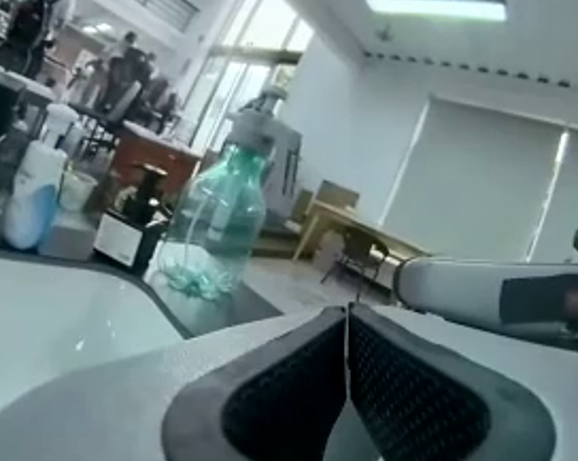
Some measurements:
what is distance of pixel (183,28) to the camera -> 17.5 ft.
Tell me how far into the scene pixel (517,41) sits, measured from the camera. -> 7.1 ft.
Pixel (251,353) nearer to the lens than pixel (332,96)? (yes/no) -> Yes.
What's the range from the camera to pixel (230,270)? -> 1.6 ft.
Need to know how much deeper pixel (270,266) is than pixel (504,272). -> 10.1 ft.
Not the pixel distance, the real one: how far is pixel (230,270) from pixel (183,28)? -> 21.4 ft.
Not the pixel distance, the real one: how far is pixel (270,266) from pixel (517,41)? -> 10.6 ft.
